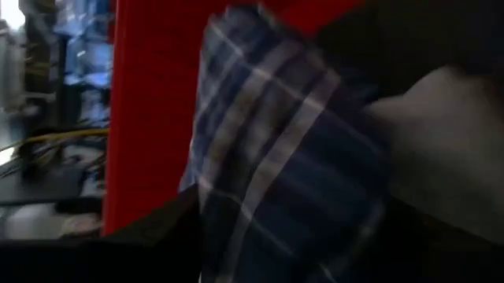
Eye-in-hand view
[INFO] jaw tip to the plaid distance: 0.044m.
